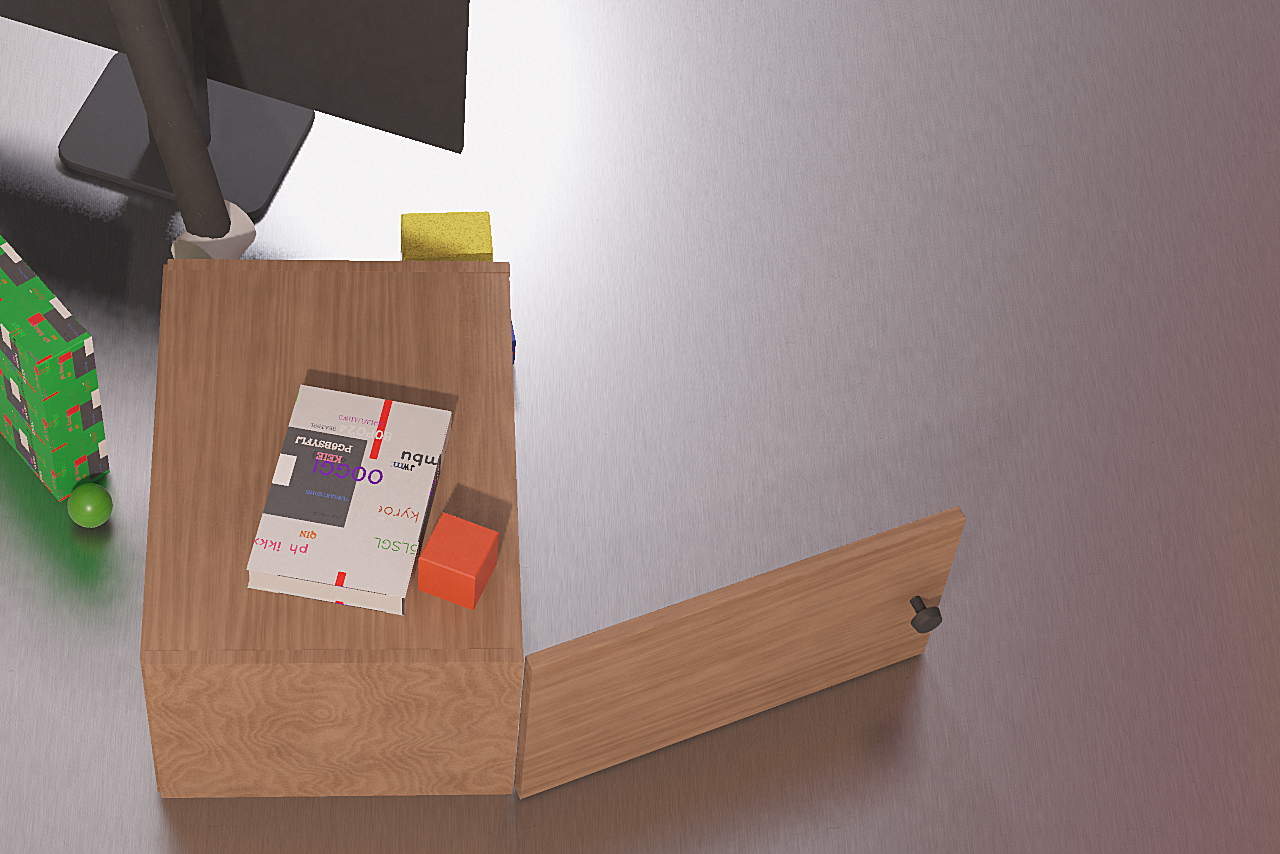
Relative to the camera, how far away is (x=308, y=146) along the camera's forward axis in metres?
2.730

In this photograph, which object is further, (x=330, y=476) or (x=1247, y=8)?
(x=1247, y=8)

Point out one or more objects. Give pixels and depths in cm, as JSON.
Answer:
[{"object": "book", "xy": [350, 500], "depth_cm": 219.0}, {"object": "monitor", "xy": [267, 82], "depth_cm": 261.8}]

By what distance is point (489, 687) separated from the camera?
217.5 centimetres

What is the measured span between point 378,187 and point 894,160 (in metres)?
0.526

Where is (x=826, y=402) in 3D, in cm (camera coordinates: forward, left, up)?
(259.4, -17.7, 2.3)

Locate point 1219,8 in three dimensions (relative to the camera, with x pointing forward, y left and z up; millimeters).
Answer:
(2950, -627, 453)

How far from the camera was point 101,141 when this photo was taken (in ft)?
8.856

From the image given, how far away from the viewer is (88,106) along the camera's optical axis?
2.725 meters

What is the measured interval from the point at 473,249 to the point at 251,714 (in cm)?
60.9

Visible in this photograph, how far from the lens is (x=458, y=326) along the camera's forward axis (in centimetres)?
233.6

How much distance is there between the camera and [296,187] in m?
2.698

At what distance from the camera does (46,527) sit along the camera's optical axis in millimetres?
2442

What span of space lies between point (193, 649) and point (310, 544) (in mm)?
123

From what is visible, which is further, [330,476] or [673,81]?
[673,81]

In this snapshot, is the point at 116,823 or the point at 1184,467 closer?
the point at 116,823

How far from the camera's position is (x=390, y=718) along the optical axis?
2.206m

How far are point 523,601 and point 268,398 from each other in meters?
0.317
